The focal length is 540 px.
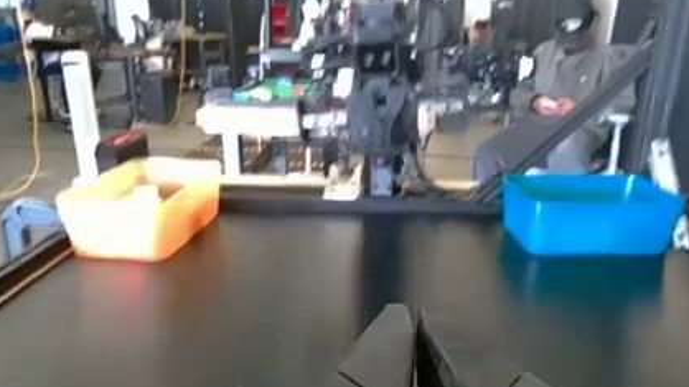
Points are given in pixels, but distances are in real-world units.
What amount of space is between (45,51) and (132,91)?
2.474 ft

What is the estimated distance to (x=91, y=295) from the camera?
51.2cm

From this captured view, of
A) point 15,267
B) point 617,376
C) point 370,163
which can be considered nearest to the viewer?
point 617,376

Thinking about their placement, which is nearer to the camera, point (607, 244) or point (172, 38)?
point (607, 244)

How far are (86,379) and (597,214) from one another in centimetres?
52.7

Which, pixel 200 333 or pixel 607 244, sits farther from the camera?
pixel 607 244

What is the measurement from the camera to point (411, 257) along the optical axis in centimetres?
59.5

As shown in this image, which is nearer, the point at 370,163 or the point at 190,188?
the point at 190,188

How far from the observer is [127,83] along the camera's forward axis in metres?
4.892

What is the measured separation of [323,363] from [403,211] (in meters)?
0.374

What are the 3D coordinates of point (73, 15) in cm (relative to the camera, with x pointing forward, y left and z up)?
(469.0, 226.5, 147.9)

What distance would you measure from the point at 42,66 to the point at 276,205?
4937 mm

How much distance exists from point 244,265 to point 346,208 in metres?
0.218

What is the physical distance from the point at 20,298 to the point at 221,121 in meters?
1.401

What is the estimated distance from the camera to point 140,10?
4793mm

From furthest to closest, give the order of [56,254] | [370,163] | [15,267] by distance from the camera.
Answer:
[370,163] → [56,254] → [15,267]

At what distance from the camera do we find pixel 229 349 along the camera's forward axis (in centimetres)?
42.1

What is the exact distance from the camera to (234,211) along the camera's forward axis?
75.1cm

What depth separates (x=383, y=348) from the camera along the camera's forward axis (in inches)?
3.19

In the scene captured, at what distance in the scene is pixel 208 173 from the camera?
2.423 ft

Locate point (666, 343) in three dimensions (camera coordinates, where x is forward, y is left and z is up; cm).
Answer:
(42.1, -26.8, -12.4)

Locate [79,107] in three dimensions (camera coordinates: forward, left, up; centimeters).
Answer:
(371.2, 177.2, 56.7)

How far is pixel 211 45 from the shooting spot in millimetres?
4870
